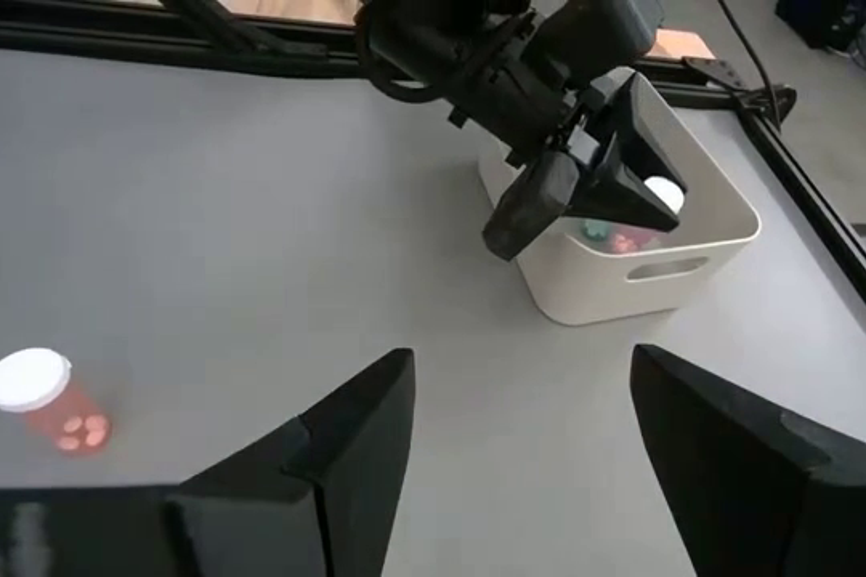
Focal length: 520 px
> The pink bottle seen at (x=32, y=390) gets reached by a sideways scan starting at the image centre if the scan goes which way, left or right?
left
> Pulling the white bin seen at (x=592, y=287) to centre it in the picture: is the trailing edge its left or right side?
right
